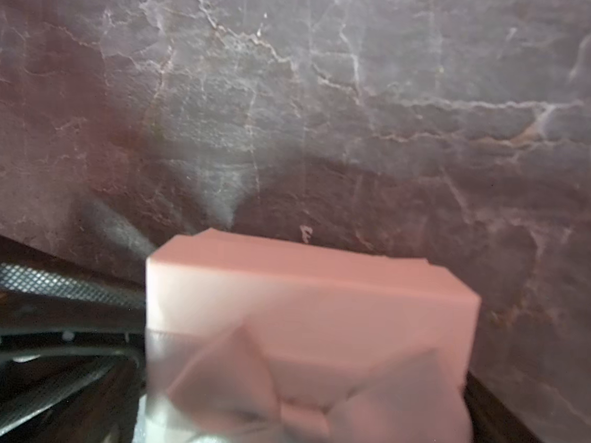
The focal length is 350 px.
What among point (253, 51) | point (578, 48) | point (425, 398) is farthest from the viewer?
point (253, 51)

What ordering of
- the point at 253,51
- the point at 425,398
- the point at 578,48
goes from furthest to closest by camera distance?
1. the point at 253,51
2. the point at 578,48
3. the point at 425,398

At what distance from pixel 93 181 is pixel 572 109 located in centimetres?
16.6

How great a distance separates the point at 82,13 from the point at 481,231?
166 mm

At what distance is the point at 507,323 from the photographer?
110mm

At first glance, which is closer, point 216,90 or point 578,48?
point 578,48

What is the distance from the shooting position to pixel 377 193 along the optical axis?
0.376 ft

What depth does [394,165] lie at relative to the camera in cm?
11.2

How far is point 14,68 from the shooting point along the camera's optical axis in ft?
0.476

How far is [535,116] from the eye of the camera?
0.101 m

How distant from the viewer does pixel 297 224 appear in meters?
0.122

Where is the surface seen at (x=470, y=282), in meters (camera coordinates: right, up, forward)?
(0.052, -0.016, 0.111)

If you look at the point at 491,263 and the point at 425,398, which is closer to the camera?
the point at 425,398

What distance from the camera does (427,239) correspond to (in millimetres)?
113

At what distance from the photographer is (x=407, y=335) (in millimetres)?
78

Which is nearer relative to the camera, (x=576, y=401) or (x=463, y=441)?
(x=463, y=441)

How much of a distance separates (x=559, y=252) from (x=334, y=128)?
72 millimetres

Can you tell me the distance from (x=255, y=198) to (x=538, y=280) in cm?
8.9

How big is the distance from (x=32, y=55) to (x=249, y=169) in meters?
0.111

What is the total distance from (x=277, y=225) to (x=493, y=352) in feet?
0.245

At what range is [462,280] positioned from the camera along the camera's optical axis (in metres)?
0.112

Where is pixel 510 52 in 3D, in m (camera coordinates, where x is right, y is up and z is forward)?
(0.061, 0.046, 0.100)

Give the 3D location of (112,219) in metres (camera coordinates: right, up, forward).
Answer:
(-0.075, 0.001, 0.141)
